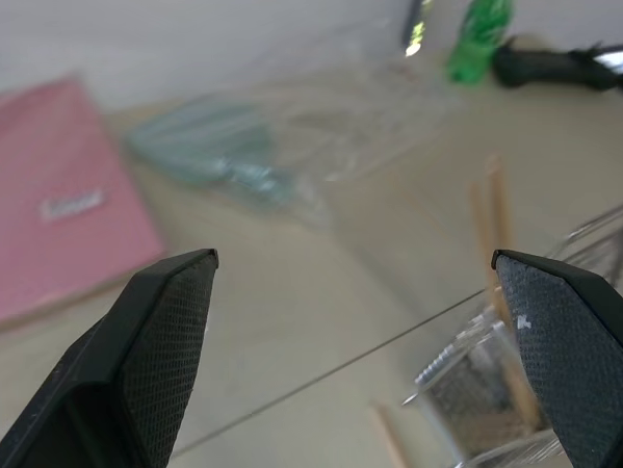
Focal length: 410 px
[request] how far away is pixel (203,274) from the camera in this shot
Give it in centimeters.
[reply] roughly 9.5 cm
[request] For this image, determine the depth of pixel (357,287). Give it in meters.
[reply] roughly 0.369 m
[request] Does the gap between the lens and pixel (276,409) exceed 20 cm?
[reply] yes
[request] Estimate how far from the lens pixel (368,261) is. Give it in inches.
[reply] roughly 15.2 in
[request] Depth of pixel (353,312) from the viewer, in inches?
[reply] roughly 13.9 in
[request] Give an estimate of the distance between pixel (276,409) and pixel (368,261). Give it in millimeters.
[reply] roughly 156 mm
